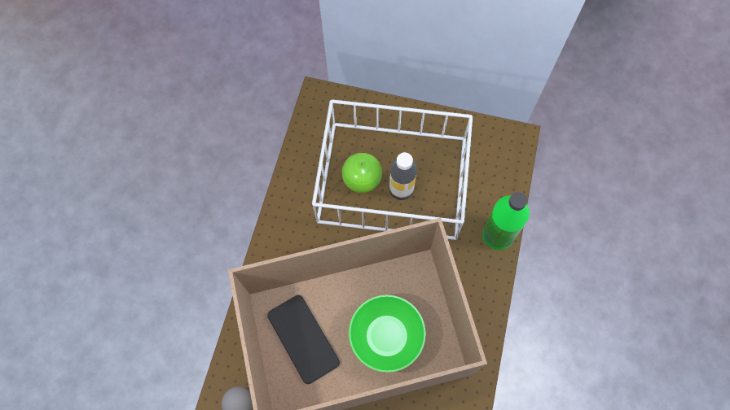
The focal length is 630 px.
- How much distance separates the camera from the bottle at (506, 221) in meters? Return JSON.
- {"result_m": 1.14}
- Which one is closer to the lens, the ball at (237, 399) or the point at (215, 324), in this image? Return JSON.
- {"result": "ball at (237, 399)"}
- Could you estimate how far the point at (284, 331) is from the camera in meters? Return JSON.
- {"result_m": 1.20}
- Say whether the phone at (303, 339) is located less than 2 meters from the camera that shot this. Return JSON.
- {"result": true}
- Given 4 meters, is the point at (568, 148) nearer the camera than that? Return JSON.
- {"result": true}
